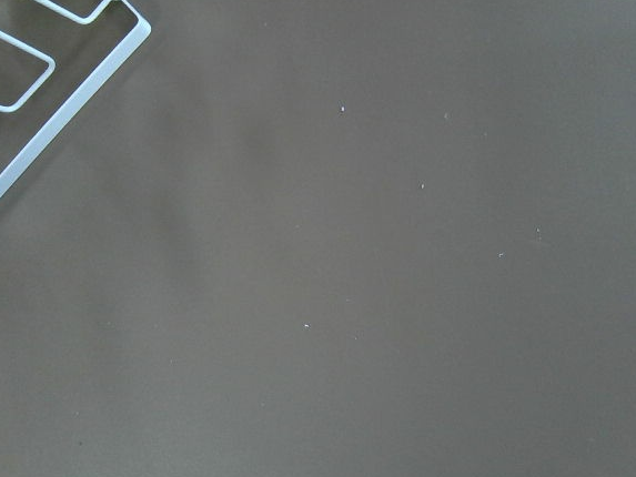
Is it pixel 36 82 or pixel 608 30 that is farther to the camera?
pixel 36 82

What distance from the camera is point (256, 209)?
315mm

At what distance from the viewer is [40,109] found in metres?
0.331

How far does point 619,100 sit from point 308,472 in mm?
283

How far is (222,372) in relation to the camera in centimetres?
31.8

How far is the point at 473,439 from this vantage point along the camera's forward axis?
0.299 meters

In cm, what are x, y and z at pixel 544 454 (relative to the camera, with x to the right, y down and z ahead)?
(13.1, 12.5, 29.4)

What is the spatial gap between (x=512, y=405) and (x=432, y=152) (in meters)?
0.155

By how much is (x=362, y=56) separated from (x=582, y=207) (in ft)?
0.509

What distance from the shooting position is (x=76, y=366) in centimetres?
32.9

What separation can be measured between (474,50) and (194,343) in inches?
9.53

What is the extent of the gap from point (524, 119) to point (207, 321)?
0.223 meters

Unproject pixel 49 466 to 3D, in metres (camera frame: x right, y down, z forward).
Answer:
(-0.172, 0.146, 0.332)

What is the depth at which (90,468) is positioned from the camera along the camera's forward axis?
32.8 cm

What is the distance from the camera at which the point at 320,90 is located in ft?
1.019

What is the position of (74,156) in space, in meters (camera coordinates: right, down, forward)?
(-0.153, -0.051, 0.330)

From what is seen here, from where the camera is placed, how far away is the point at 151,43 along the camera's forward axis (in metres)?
0.323

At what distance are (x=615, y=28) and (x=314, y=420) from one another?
287mm

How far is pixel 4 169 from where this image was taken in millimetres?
334

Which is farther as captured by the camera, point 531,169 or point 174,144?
point 174,144
